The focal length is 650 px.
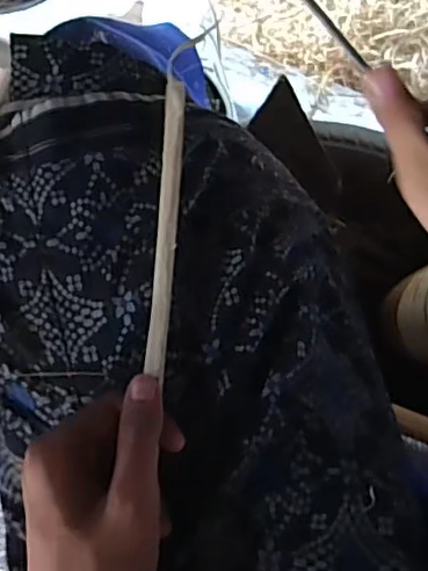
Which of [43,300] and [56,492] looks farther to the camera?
[43,300]

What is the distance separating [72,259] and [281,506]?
0.16m

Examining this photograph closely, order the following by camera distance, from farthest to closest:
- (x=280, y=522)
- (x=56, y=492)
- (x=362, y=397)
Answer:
(x=362, y=397)
(x=280, y=522)
(x=56, y=492)

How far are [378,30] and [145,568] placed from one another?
83.5 centimetres

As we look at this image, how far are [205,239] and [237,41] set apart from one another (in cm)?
66.9

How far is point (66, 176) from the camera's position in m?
0.34

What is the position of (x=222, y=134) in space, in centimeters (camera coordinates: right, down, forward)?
(0.5, -9.3, 38.8)

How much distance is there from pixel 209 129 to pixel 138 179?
0.199ft

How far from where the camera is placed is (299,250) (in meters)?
0.38

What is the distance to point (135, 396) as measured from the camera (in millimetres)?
319

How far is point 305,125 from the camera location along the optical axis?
1.958 feet

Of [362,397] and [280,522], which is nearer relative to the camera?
[280,522]

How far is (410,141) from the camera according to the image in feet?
0.96

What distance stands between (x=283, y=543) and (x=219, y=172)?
0.20 metres

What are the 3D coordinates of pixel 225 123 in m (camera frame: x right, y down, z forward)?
(0.007, -0.103, 0.399)

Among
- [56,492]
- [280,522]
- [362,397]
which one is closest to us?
[56,492]

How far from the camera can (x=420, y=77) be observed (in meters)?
0.91

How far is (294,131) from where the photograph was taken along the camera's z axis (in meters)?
0.60

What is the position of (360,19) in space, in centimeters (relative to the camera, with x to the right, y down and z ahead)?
(21.5, -39.0, 90.3)

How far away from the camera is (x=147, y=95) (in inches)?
14.91

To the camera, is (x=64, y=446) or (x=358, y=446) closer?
(x=64, y=446)

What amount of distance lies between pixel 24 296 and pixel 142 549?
13.9 centimetres

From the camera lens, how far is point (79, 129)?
1.132ft
